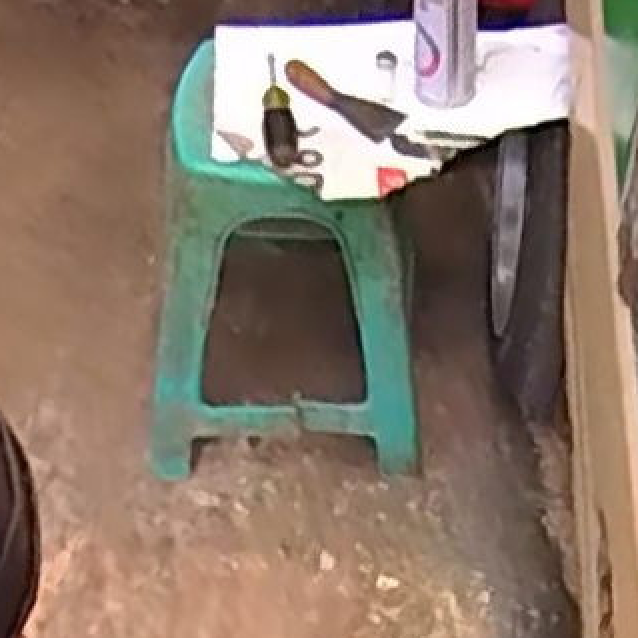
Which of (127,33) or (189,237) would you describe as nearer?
(189,237)

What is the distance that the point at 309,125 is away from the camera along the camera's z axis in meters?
1.347

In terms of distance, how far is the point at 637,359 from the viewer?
91.4 centimetres

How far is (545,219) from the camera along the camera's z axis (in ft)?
4.482

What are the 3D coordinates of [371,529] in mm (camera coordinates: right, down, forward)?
(62, 245, 1572)

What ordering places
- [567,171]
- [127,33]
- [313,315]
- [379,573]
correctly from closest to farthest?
[567,171], [379,573], [313,315], [127,33]

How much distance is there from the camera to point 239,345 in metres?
1.794

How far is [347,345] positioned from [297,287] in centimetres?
10.6

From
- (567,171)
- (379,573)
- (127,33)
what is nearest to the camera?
(567,171)

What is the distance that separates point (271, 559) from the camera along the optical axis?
1555mm

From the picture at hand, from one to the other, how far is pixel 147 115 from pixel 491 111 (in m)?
0.788

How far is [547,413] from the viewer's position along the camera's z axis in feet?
5.367

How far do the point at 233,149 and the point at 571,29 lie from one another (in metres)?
0.374

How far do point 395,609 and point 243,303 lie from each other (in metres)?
0.480

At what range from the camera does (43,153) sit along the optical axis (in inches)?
80.80

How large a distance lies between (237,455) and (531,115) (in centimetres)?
57.2

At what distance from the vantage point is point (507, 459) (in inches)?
64.13

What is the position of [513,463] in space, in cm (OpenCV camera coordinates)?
(23.8, 17.7, 162.9)

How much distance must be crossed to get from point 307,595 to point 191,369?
0.299 meters

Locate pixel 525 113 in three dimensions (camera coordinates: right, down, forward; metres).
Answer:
(0.214, -0.214, 1.358)

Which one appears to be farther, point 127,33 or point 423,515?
point 127,33

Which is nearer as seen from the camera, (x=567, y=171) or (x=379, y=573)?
(x=567, y=171)

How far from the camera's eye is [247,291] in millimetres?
1781
